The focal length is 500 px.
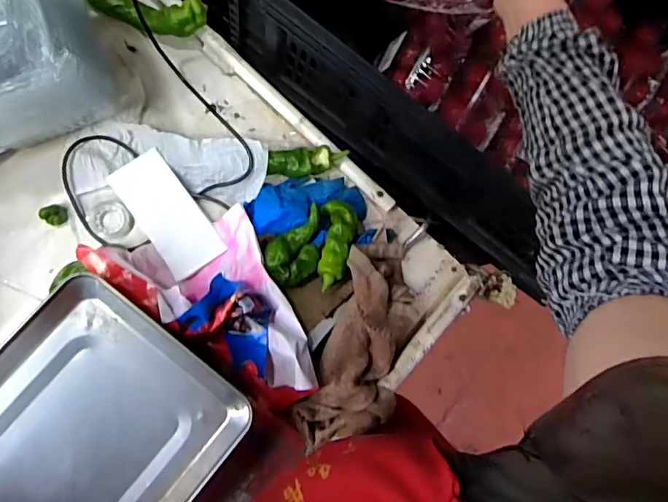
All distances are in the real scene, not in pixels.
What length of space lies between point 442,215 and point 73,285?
0.48m

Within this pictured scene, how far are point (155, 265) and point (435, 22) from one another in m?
0.46

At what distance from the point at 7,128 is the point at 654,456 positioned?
2.055ft

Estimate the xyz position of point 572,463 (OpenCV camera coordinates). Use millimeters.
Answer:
(138, 123, 290)

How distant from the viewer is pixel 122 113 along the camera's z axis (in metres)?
0.62

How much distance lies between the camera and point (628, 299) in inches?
12.70

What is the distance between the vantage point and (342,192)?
66.1 cm

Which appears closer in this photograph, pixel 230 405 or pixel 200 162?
pixel 230 405

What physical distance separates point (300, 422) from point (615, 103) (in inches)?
19.25

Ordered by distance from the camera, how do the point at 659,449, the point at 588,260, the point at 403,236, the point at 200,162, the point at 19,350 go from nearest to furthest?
1. the point at 659,449
2. the point at 588,260
3. the point at 19,350
4. the point at 200,162
5. the point at 403,236

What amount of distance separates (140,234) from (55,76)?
0.728 ft

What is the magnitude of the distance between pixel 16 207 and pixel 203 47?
30.1cm

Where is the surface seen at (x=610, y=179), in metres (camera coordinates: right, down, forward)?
(0.208, -0.054, 0.377)

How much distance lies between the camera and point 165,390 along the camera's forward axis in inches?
21.39

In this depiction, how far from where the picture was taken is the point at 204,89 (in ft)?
2.11

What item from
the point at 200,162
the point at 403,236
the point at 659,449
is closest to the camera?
the point at 659,449

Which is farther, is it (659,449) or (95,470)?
(95,470)

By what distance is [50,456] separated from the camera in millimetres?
540

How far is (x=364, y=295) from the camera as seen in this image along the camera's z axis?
0.62 m

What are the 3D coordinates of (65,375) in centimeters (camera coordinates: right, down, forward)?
(-28.7, 13.3, 53.4)

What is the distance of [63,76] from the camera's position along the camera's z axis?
0.47 meters

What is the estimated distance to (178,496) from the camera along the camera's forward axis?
55.1 cm

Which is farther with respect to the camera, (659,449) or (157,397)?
(157,397)
